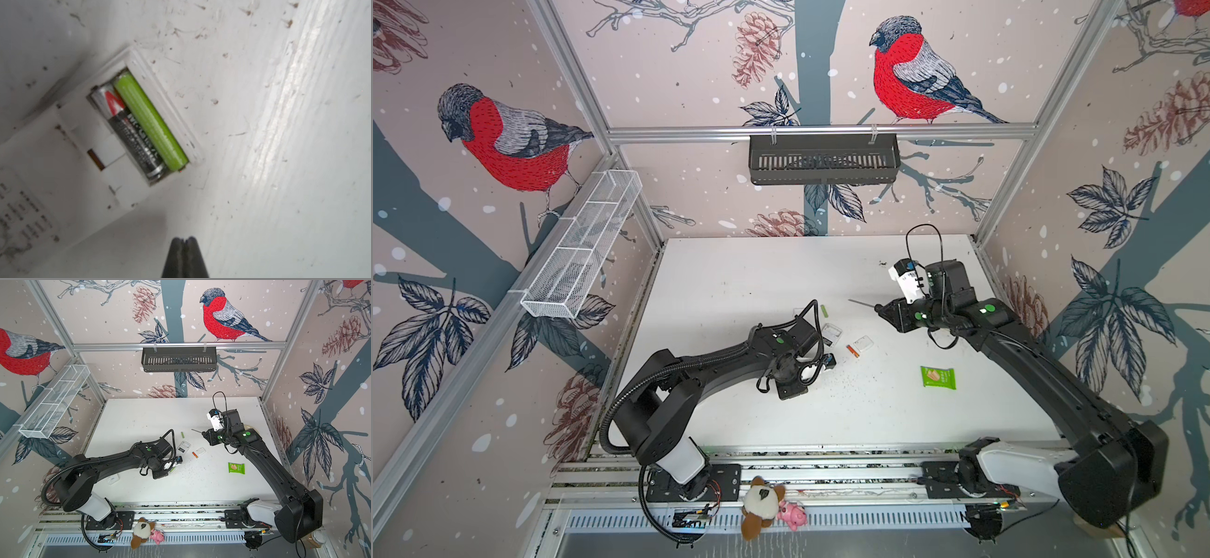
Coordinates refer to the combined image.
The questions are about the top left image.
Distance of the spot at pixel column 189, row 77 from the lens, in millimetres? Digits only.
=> 98
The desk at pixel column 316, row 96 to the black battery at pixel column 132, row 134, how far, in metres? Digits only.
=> 0.081
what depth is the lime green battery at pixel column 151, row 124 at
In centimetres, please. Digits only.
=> 9.3
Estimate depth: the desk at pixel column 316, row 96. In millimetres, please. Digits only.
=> 100
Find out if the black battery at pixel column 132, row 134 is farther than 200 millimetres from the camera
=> no
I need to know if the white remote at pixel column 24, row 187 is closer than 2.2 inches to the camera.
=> no
